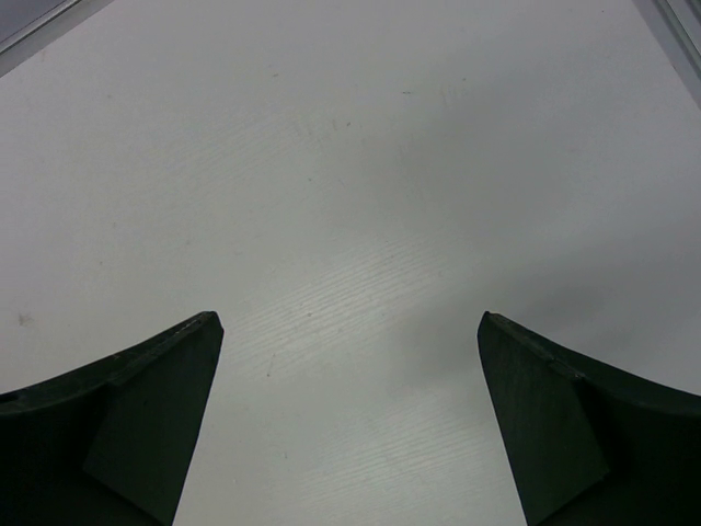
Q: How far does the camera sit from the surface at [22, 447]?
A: The camera is 0.063 m from the surface at [22, 447].
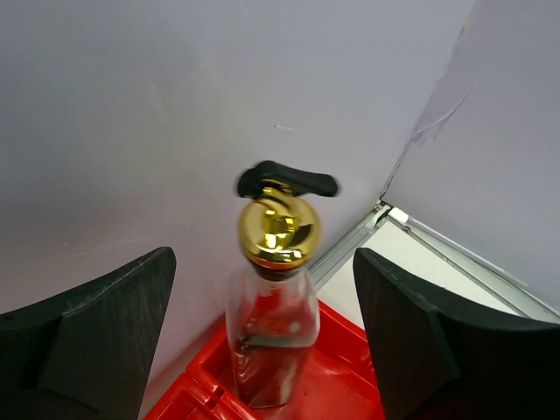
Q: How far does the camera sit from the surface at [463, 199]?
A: The camera is 0.421 m from the surface at [463, 199].
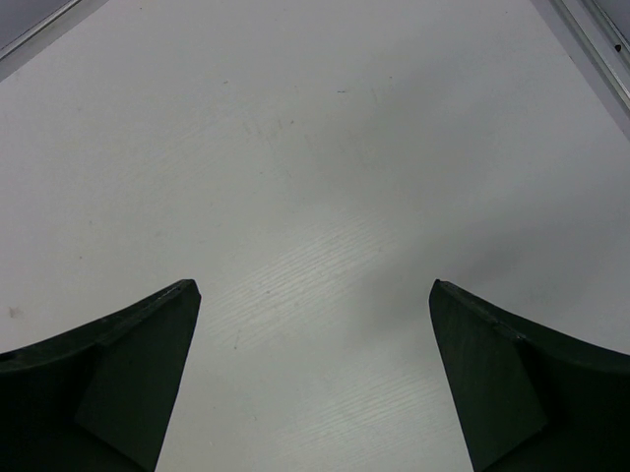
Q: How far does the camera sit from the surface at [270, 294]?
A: The camera is 0.372 m from the surface at [270, 294].
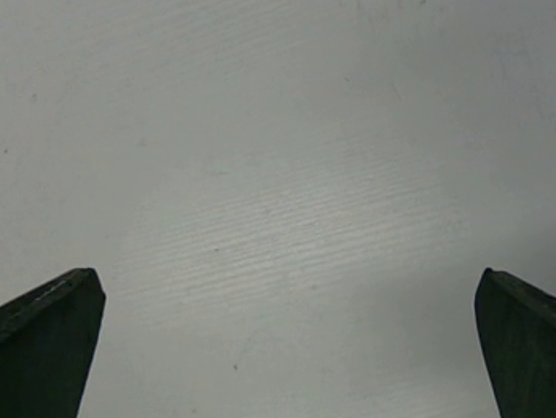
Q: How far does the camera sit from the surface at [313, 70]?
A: The camera is 0.350 m from the surface at [313, 70].
